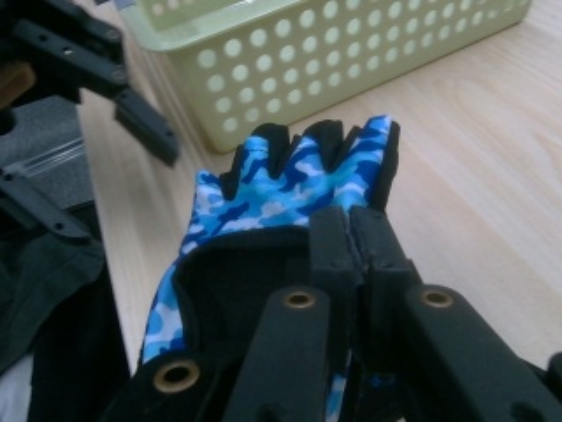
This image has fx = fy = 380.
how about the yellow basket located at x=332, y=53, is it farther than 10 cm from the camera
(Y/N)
Y
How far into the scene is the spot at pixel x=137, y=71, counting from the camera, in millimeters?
336 mm, roughly.
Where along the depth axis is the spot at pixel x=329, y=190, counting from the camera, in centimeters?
That's 13.1 cm.
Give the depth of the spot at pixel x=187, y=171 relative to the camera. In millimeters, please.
The camera is 255 mm from the spot at pixel x=187, y=171.
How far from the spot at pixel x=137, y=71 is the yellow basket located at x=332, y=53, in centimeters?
Approximately 18.7 cm.
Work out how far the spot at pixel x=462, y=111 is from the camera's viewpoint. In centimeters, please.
The depth is 24.5 cm.
